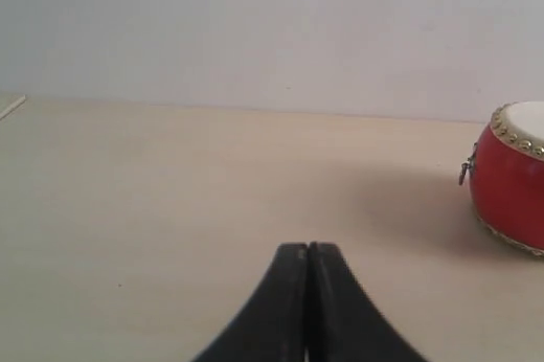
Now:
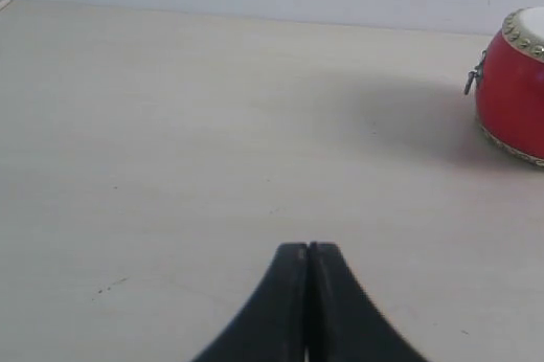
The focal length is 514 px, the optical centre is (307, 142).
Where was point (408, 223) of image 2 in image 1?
[410, 317]
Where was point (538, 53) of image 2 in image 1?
[525, 148]
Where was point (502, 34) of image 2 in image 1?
[491, 128]
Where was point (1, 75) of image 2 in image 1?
[12, 172]
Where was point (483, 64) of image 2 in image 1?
[475, 156]
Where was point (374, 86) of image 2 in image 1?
[371, 176]
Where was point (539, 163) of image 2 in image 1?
[536, 253]
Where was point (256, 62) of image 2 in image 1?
[258, 154]
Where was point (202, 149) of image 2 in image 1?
[205, 242]
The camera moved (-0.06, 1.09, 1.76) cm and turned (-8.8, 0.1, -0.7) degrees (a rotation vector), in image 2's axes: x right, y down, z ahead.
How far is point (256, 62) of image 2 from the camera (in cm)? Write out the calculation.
In image 1: (258, 154)
Lens distortion: small
Corrected for the turn = (258, 154) rotated by (8.8, -0.1, 0.7) degrees = (257, 74)
Parallax in y = 74 - 62 = 12 px
Pixels from centre = 74 - 142 = -68 px
Depth = (focal length * move down - pixels from centre * move ahead) / parallax = (514 * 1.09 - (-68) * 1.76) / 12 = (560.26 - (-119.68)) / 12 = 679.94 / 12 = 56.7 cm
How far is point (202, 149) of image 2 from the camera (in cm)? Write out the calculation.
In image 1: (205, 242)
Lens distortion: small
Corrected for the turn = (205, 242) rotated by (8.8, -0.1, 0.7) degrees = (205, 161)
Parallax in y = 161 - 149 = 12 px
Pixels from centre = 161 - 142 = 19 px
Depth = (focal length * move down - pixels from centre * move ahead) / parallax = (514 * 1.09 - 19 * 1.76) / 12 = (560.26 - 33.44) / 12 = 526.82 / 12 = 43.9 cm
